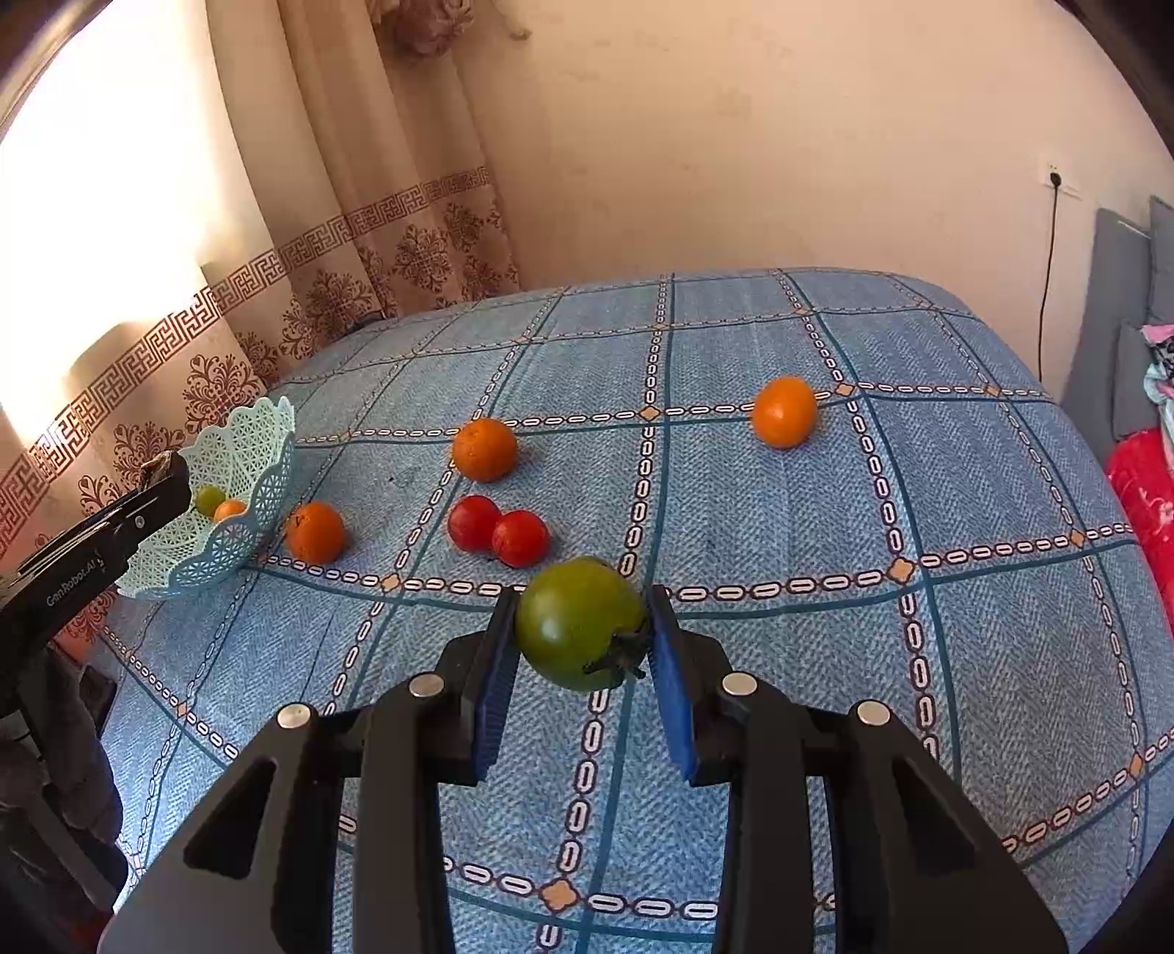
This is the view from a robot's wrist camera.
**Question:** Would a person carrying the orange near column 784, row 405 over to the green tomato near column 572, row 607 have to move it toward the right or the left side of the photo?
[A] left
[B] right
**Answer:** [A] left

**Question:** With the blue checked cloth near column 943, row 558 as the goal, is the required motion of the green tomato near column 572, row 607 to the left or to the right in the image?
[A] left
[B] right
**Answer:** [B] right

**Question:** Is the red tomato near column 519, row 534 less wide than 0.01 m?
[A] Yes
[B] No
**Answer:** [B] No

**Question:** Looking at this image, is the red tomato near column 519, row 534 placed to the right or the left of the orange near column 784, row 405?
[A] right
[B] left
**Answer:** [B] left

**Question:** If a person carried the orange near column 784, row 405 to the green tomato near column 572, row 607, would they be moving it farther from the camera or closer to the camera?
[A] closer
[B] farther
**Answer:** [A] closer

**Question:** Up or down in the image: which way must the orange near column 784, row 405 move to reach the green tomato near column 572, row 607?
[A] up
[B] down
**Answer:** [B] down

